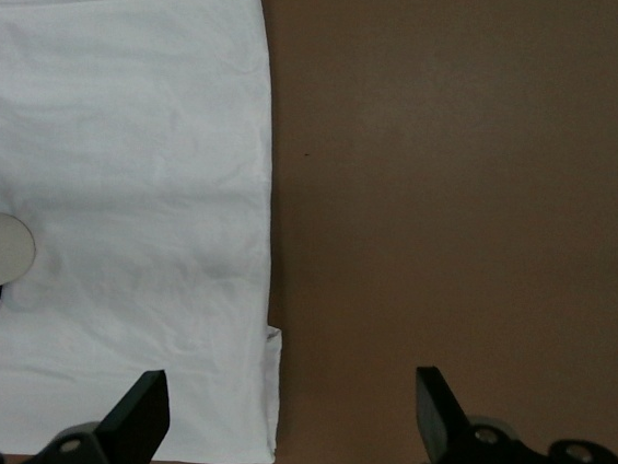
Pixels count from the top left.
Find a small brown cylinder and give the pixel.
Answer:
I can't see the small brown cylinder here.
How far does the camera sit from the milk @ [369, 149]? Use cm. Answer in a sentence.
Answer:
I can't see the milk here.
